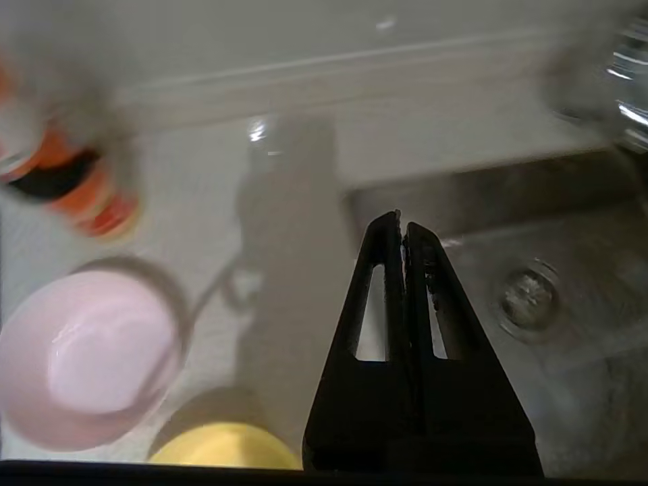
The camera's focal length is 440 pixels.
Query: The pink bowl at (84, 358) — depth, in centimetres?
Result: 33.8 centimetres
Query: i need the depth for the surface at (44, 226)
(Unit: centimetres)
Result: 35.7 centimetres
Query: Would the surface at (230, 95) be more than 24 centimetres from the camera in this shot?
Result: yes
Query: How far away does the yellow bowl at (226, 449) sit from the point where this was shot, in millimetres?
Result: 313 millimetres
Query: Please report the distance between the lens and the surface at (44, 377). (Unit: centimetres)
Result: 32.9 centimetres
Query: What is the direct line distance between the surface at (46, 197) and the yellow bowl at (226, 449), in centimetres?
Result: 20.1 centimetres
